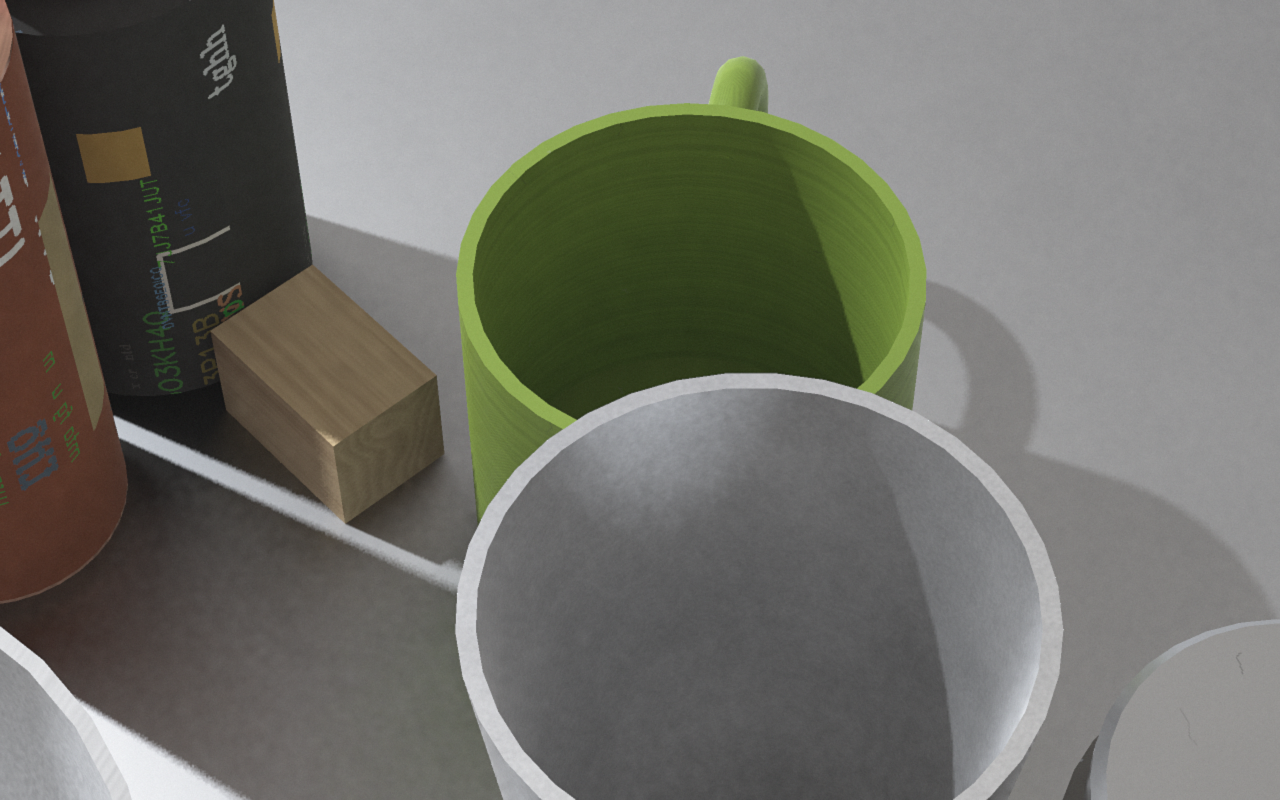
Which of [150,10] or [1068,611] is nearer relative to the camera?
[150,10]

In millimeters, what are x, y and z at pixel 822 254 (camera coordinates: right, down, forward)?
(36, -29, 528)

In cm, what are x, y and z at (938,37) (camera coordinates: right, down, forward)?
(7.0, -8.5, 63.4)

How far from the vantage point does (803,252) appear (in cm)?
53.2

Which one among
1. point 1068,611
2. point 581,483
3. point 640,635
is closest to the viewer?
point 581,483

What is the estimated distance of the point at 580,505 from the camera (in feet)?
1.40

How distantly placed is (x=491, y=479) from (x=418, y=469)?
56mm

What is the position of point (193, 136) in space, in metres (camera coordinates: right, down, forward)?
(-0.084, -0.050, 0.508)

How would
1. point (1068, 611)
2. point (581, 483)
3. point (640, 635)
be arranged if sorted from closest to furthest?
point (581, 483) → point (640, 635) → point (1068, 611)

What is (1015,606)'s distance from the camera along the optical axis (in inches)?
16.12

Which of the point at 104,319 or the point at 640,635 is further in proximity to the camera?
the point at 104,319

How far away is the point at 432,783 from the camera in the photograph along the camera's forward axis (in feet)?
1.67

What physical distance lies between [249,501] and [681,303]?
97 millimetres

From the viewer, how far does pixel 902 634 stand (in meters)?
0.45

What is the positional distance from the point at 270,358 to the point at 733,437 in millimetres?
143

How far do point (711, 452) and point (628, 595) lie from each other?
0.03m

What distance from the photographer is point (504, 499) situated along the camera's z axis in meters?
0.41

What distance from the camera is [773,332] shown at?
1.823 ft

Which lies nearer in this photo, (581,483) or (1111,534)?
(581,483)

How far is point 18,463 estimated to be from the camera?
1.645ft

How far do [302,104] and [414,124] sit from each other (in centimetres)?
2.7

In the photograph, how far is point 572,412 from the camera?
1.837 feet

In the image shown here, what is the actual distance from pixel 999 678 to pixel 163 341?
20.7 cm
